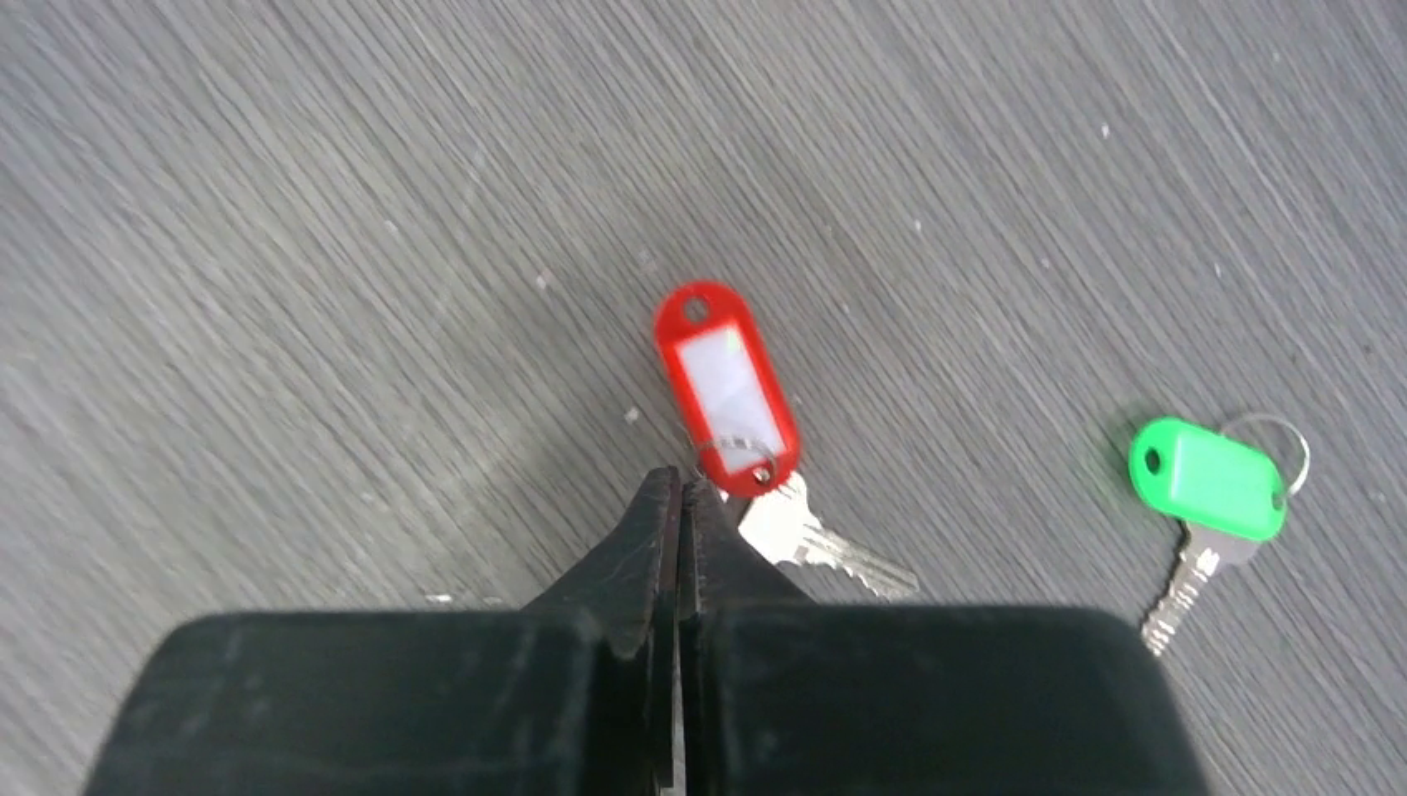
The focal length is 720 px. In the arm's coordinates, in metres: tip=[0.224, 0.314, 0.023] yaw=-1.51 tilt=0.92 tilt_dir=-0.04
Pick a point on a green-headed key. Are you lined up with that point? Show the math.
Green-headed key: at (1208, 481)
Spot straight below the gripper: (676, 490)
Gap right in the image ≈ 0.123 m
Gap up in the image ≈ 0.002 m
Image right, in the arm's axes = (cos(yaw), sin(yaw)) = (cos(-1.51), sin(-1.51)) = (0.061, -0.998)
Image up, in the arm's axes = (-sin(yaw), cos(yaw)) = (0.998, 0.061)
Move = gap right × image right + gap up × image up = 0.123 × (0.061, -0.998) + 0.002 × (0.998, 0.061) = (0.009, -0.123) m
Goal = tip + move = (0.224, 0.314) + (0.009, -0.123) = (0.233, 0.191) m
Distance to move = √(0.009² + (-0.123)²) = 0.123 m
Lined up (within 0.02 m)? 0.123 ≥ 0.02, so no
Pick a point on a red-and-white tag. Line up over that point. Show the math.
Red-and-white tag: at (720, 373)
Spot straight below the gripper: (676, 490)
Gap right in the image ≈ 0.009 m
Gap up in the image ≈ 0.026 m
Image right, in the arm's axes = (cos(yaw), sin(yaw)) = (cos(-1.51), sin(-1.51)) = (0.061, -0.998)
Image up, in the arm's axes = (-sin(yaw), cos(yaw)) = (0.998, 0.061)
Move = gap right × image right + gap up × image up = 0.009 × (0.061, -0.998) + 0.026 × (0.998, 0.061) = (0.026, -0.007) m
Goal = tip + move = (0.224, 0.314) + (0.026, -0.007) = (0.250, 0.307) m
Distance to move = √(0.026² + (-0.007)²) = 0.027 m
Lined up already (within 0.02 m)? 0.027 ≥ 0.02, so no
